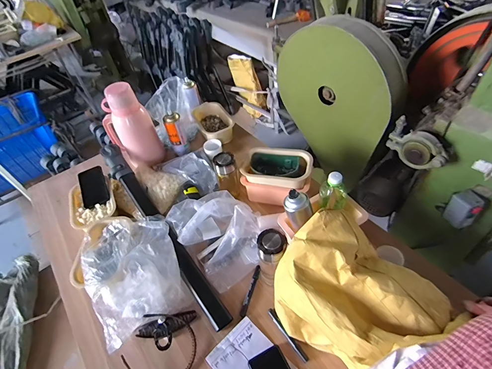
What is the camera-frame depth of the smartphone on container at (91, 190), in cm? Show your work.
Edge pixels: (93, 167), (101, 204)
True size across the line of sight ≈ 12.3 cm
Size in pixels = √((101 - 93)² + (204 - 167)²) = 38 px
Focal length ≈ 290 px
Distance = focal length × true size / size in pixels = 290 × 12.3 / 38 = 93.9 cm
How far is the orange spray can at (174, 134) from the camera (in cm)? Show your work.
Edge pixels: (169, 113), (183, 155)
True size across the line of sight ≈ 15.9 cm
Size in pixels = √((183 - 169)² + (155 - 113)²) = 44 px
Distance = focal length × true size / size in pixels = 290 × 15.9 / 44 = 104.8 cm
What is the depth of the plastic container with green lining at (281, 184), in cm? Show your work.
Edge pixels: (239, 168), (313, 168)
True size across the line of sight ≈ 22.6 cm
Size in pixels = 313 - 239 = 74 px
Distance = focal length × true size / size in pixels = 290 × 22.6 / 74 = 88.6 cm
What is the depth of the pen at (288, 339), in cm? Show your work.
Edge pixels: (269, 309), (306, 362)
True size across the line of sight ≈ 14.7 cm
Size in pixels = √((306 - 269)² + (362 - 309)²) = 65 px
Distance = focal length × true size / size in pixels = 290 × 14.7 / 65 = 65.6 cm
